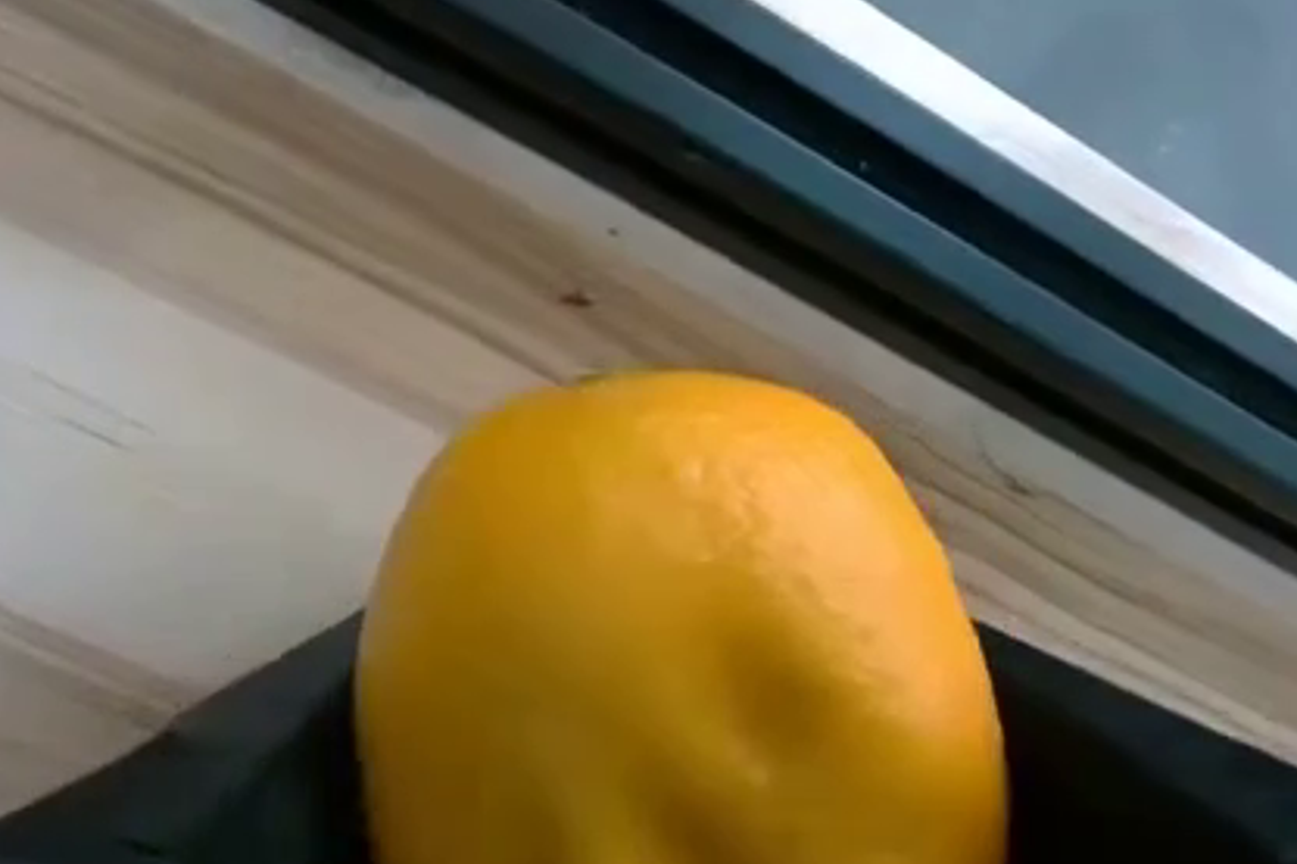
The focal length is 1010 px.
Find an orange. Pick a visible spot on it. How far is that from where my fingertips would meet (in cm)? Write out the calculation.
Where the fingertips would meet: at (679, 659), depth ≈ 11.0 cm
Orange: at (681, 740), depth ≈ 7.0 cm
Ahead = object depth - fingertip depth = 7.0 - 11.0 = -4.0 cm
Right of the fingertips ≈ -0.4 cm
Down from the fingertips ≈ -0.1 cm
Total distance = √(ahead² + right² + down²) = √((-4.0)² + (-0.4)² + (-0.1)²) = 4.0 cm
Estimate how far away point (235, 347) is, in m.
0.11
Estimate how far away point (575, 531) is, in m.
0.07
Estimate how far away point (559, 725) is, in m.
0.07
